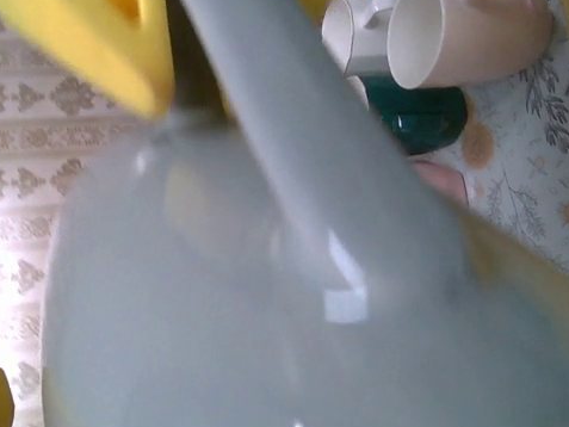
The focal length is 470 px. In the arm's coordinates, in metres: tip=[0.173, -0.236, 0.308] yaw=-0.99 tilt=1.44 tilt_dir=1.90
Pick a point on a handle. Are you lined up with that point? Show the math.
Handle: pixel (381, 4)
Spot straight below the gripper: right of the picture
Gap right in the picture ≈ -0.340 m
Gap up in the picture ≈ 0.155 m
Picture right, in the arm's axes = (cos(yaw), sin(yaw)) = (cos(-0.99), sin(-0.99)) = (0.549, -0.836)
Picture up, in the arm's axes = (-sin(yaw), cos(yaw)) = (0.836, 0.549)
Move = gap right · picture right + gap up · picture up = -0.340 · (0.549, -0.836) + 0.155 · (0.836, 0.549) = (-0.057, 0.369) m
New position = tip + move = (0.173, -0.236) + (-0.057, 0.369) = (0.116, 0.133) m
Length of the move = √((-0.057)² + 0.369²) = 0.373 m
Lined up (within 0.02 m)? 0.373 ≥ 0.02, so no
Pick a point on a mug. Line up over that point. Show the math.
Mug: pixel (458, 31)
Spot straight below the gripper: right of the picture
Gap right in the picture ≈ -0.237 m
Gap up in the picture ≈ 0.113 m
Picture right, in the arm's axes = (cos(yaw), sin(yaw)) = (cos(-0.99), sin(-0.99)) = (0.549, -0.836)
Picture up, in the arm's axes = (-sin(yaw), cos(yaw)) = (0.836, 0.549)
Move = gap right · picture right + gap up · picture up = -0.237 · (0.549, -0.836) + 0.113 · (0.836, 0.549) = (-0.036, 0.260) m
New position = tip + move = (0.173, -0.236) + (-0.036, 0.260) = (0.137, 0.024) m
Length of the move = √((-0.036)² + 0.260²) = 0.262 m
Lined up to begin with (within 0.02 m)? 0.262 ≥ 0.02, so no
